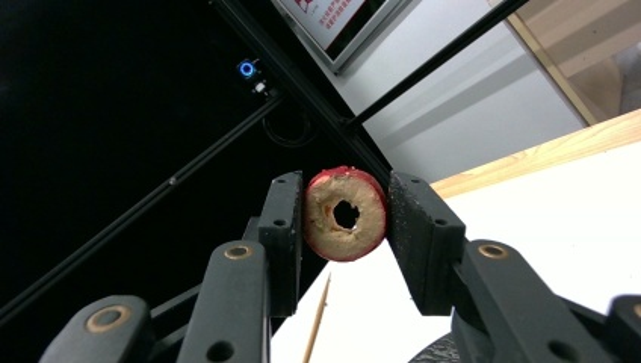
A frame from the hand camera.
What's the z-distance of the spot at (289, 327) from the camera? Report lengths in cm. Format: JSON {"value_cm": 51.0}
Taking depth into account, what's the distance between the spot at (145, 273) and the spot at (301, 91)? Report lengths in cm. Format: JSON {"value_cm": 92.6}
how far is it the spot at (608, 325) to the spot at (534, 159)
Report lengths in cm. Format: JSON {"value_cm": 39.8}
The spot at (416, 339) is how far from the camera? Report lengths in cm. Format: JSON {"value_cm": 28.8}
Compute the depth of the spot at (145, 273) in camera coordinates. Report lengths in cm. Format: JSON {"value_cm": 112.1}
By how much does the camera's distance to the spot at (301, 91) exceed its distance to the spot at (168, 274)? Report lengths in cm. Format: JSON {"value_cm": 27.2}
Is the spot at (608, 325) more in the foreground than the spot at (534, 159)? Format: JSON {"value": true}
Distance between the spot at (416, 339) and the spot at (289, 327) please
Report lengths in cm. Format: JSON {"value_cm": 27.3}
